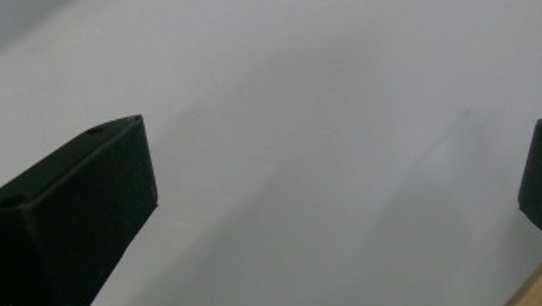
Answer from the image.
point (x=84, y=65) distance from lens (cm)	17
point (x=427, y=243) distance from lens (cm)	11
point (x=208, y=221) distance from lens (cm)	13
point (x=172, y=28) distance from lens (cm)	16
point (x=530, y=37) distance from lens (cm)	13
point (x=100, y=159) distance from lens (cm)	8
